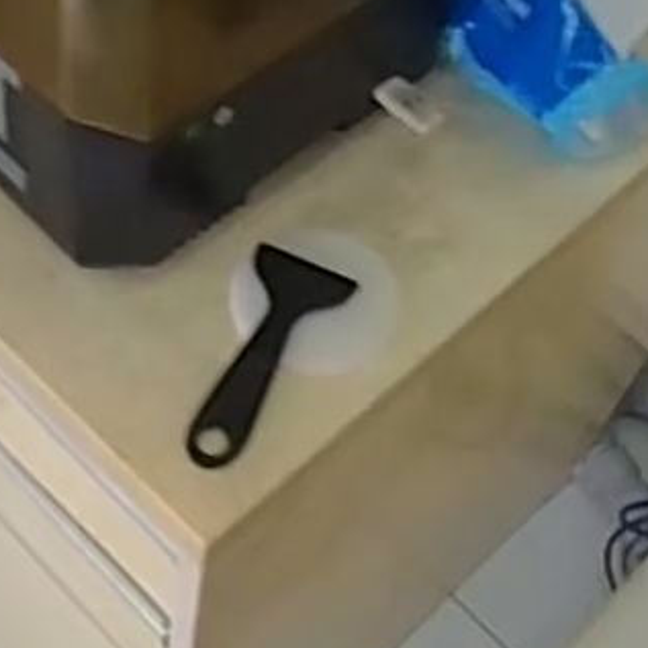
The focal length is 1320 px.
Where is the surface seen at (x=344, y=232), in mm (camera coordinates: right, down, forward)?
(11, -50, 722)

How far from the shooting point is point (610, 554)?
1517mm

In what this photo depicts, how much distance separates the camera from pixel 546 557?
1.595m

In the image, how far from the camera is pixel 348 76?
72.9cm

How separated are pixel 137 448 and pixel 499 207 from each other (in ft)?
0.858

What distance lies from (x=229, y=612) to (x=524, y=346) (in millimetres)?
450

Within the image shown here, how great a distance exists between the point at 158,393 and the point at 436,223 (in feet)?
0.594

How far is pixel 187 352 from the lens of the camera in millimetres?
683

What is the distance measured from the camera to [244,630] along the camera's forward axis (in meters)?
1.452

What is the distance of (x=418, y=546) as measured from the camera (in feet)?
5.136

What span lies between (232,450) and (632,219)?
85.0 centimetres

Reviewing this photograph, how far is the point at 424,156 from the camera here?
0.785 m

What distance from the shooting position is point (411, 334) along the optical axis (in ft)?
2.361

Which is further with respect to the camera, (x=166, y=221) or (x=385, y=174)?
(x=385, y=174)

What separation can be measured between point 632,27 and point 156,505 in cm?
36.2

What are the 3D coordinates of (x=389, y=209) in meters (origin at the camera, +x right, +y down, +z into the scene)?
(0.035, -0.063, 0.728)

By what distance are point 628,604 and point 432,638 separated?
0.438m

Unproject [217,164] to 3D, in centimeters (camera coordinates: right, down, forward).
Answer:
(-5.6, -8.3, 68.3)

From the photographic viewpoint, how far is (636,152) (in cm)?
77.9
